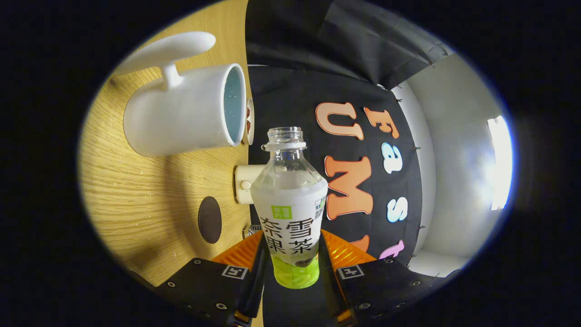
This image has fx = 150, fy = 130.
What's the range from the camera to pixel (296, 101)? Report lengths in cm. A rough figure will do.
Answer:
approximately 64 centimeters
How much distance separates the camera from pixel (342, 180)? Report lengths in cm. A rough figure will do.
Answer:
approximately 63 centimeters
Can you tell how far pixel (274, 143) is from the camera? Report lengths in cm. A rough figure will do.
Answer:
approximately 9 centimeters
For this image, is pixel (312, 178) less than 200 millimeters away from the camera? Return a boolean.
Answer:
true
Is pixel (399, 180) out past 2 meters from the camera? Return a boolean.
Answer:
false
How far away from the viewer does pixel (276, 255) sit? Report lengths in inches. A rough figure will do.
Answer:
approximately 4 inches
